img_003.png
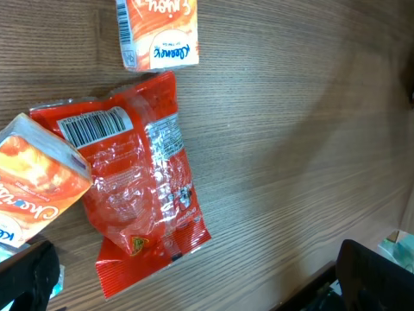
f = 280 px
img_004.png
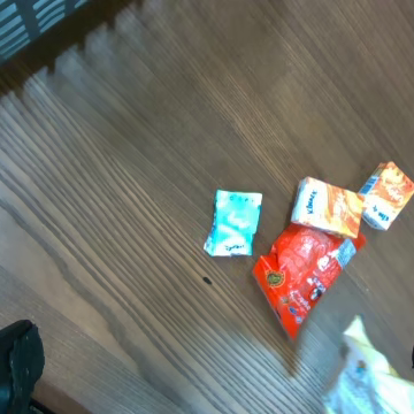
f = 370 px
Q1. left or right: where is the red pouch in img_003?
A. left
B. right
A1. A

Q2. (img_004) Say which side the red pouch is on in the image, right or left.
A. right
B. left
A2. A

